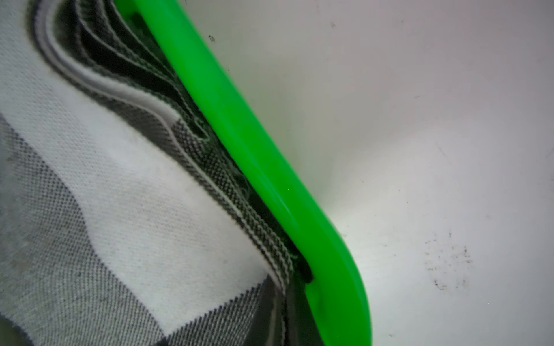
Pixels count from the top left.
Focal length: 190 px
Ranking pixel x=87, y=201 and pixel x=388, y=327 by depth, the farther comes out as pixel x=388, y=327.
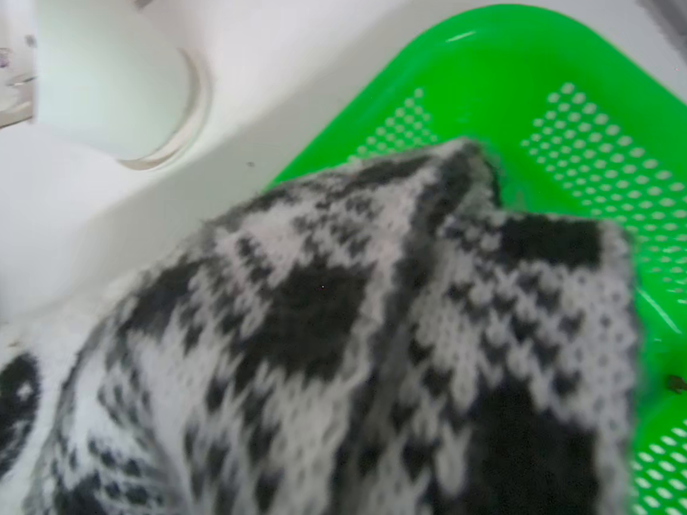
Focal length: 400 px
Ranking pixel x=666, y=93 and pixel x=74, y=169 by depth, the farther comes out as pixel x=74, y=169.
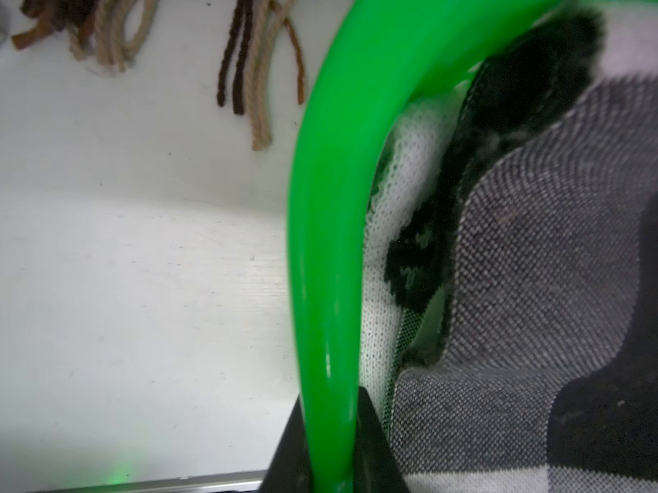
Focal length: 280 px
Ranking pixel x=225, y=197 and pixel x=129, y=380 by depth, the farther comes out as pixel x=129, y=380.
